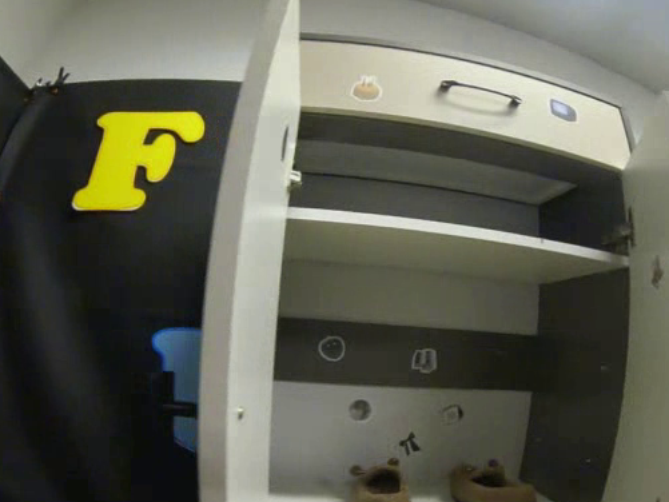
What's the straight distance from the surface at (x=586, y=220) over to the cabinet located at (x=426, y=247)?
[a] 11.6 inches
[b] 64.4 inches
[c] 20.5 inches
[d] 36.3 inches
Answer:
[a]
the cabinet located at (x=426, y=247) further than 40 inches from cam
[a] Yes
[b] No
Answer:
[b]
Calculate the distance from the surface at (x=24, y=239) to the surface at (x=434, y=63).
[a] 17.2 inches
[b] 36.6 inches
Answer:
[b]
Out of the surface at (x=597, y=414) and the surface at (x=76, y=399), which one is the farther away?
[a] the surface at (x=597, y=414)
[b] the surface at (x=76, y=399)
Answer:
[b]
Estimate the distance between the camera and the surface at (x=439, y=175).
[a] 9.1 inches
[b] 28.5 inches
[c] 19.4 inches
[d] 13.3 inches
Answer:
[b]
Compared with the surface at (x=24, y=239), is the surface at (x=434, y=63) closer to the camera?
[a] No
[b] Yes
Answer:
[b]
